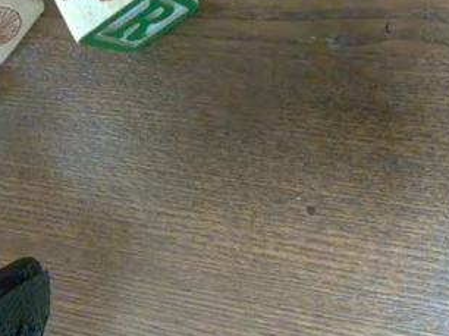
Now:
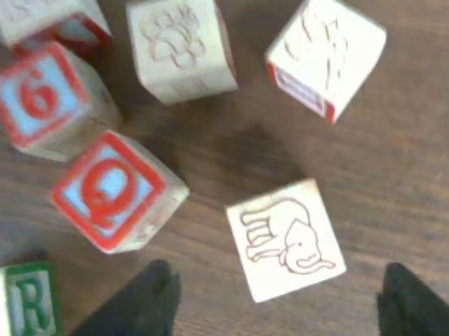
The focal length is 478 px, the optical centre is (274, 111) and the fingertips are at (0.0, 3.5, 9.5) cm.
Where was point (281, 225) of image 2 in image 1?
out of view
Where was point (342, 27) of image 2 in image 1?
out of view
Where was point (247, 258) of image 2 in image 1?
out of view
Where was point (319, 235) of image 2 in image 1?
out of view
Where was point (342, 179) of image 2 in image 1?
out of view
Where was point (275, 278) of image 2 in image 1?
[88, 10]
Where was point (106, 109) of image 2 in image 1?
out of view
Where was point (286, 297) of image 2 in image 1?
[136, 56]
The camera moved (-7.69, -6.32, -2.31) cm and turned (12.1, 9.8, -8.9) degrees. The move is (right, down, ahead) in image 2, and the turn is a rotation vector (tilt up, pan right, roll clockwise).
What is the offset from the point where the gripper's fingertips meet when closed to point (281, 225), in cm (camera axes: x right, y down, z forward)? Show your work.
In image 1: out of view, so can't triangulate
Estimated depth ≈ 15.4 cm
Right of the camera = (x - centre x) * depth / focal length = (281 - 274) * 15.4 / 478 = 0.2 cm
Down from the camera = (y - centre y) * depth / focal length = (225 - 111) * 15.4 / 478 = 3.7 cm
Offset = (right, down, depth) - fingertips = (0.2, 3.7, 15.4) - (0.0, 3.5, 9.5) = (0.2, 0.2, 5.9) cm
Between the fingers? no
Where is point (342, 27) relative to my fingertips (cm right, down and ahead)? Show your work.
In image 1: out of view, so can't triangulate
Estimated depth ≈ 16.7 cm
Right of the camera = (x - centre x) * depth / focal length = (342 - 274) * 16.7 / 478 = 2.4 cm
Down from the camera = (y - centre y) * depth / focal length = (27 - 111) * 16.7 / 478 = -2.9 cm
Offset = (right, down, depth) - fingertips = (2.4, -2.9, 16.7) - (0.0, 3.5, 9.5) = (2.4, -6.4, 7.2) cm
Between the fingers? no
